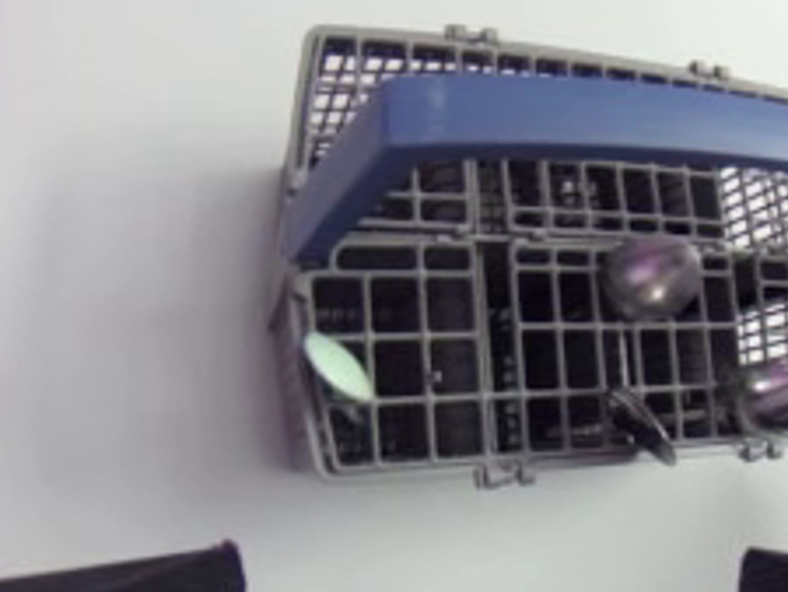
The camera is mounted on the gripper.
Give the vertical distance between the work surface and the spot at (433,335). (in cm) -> 12
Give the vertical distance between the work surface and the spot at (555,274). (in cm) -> 12
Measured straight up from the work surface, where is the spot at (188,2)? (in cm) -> 0
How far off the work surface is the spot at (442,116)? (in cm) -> 21
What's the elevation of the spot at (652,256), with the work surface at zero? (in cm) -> 14
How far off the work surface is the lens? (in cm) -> 35
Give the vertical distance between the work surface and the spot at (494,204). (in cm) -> 12
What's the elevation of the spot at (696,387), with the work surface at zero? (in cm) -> 12
